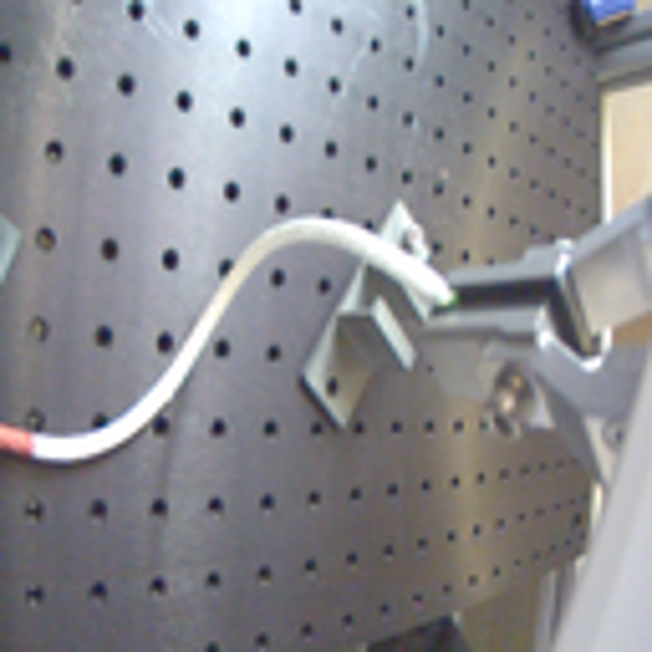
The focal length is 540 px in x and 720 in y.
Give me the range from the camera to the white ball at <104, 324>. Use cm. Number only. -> Not found
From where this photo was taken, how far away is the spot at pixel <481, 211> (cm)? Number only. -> 31.5
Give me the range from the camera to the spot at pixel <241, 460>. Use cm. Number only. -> 22.3
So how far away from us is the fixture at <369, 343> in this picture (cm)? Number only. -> 24.6
